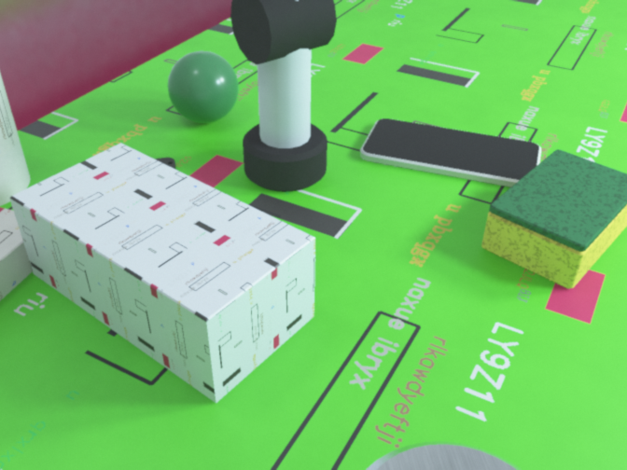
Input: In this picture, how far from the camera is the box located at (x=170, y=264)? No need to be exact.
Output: around 15 in
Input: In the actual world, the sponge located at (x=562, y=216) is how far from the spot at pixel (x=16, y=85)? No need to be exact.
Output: around 28 in
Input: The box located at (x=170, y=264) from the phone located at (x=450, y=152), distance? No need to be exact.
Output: around 12 in
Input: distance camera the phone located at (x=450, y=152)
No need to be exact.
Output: around 23 in
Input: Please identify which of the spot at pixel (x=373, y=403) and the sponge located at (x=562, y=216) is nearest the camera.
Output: the spot at pixel (x=373, y=403)
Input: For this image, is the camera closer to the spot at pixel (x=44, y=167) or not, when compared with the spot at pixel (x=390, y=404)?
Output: no
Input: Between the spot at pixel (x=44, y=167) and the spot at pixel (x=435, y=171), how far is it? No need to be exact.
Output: around 13 in
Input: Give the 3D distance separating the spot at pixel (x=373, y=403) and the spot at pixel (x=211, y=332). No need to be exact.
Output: around 4 in
